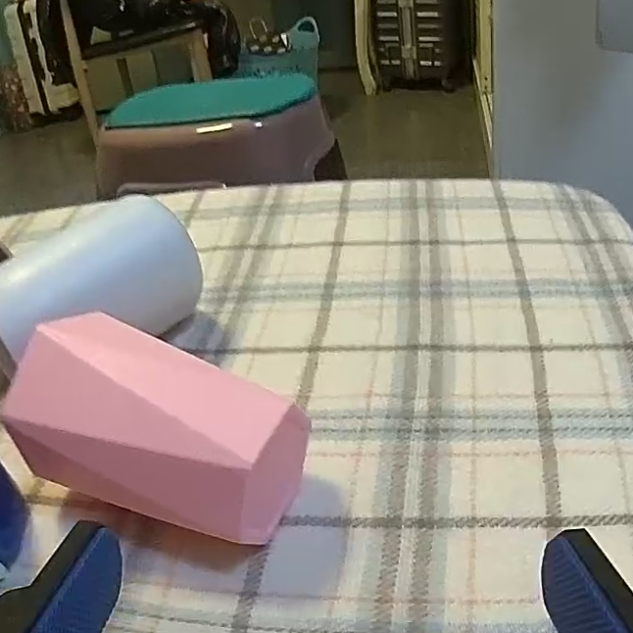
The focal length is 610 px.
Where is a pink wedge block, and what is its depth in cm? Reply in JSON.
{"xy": [108, 409], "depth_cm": 18.1}
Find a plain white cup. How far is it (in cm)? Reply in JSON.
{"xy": [124, 263], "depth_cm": 25.2}
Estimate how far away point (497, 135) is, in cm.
112.5
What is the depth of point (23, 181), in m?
1.989
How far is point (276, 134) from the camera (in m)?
0.713
